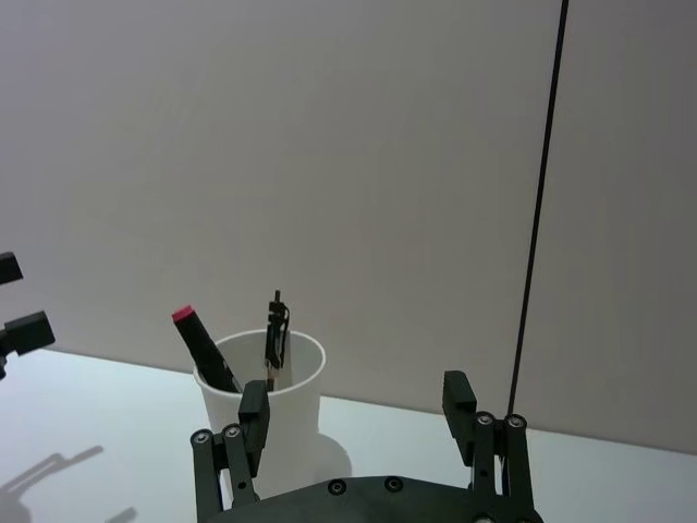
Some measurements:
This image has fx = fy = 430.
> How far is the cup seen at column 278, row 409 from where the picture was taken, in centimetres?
25.8 centimetres
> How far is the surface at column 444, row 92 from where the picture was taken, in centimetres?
31.4 centimetres
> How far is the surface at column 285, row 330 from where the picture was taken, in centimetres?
32.4 centimetres
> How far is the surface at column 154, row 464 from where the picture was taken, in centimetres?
35.2 centimetres
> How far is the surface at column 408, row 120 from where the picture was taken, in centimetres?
32.8 centimetres
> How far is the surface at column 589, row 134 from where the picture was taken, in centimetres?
29.8 centimetres
